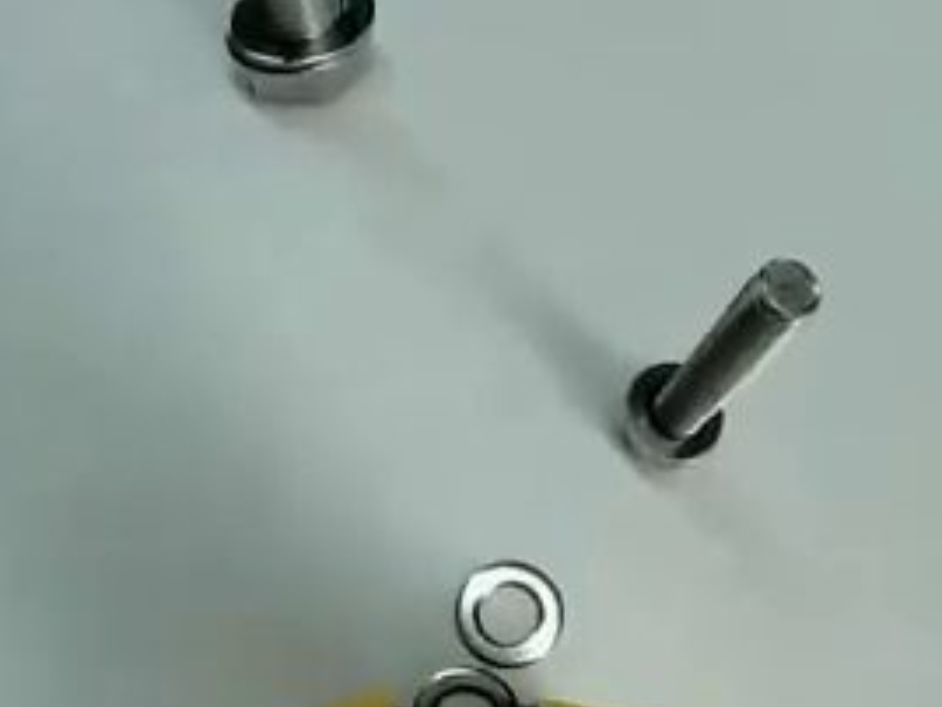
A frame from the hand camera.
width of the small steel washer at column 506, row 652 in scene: 19 millimetres
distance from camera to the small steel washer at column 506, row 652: 126 millimetres
